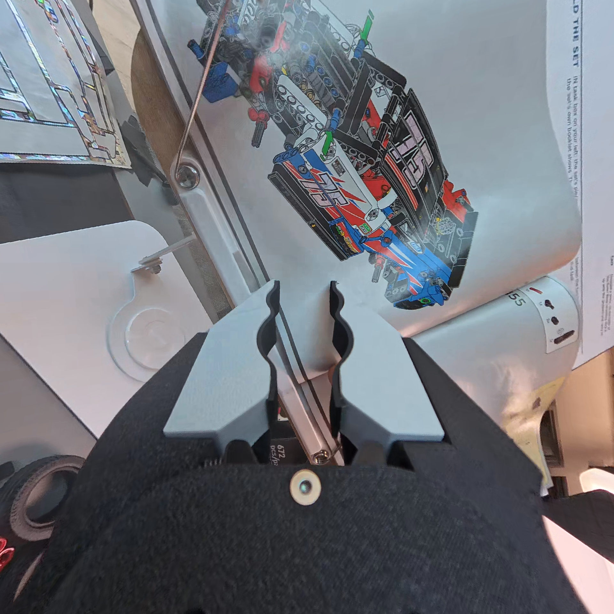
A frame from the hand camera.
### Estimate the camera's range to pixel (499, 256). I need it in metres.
0.154m.

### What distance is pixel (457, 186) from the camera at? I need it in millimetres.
147mm.

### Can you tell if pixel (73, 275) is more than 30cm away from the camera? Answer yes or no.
No.

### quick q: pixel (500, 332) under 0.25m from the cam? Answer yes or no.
Yes.

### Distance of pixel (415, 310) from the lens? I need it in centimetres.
15.4cm.

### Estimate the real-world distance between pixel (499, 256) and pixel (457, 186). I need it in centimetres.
4.9cm.

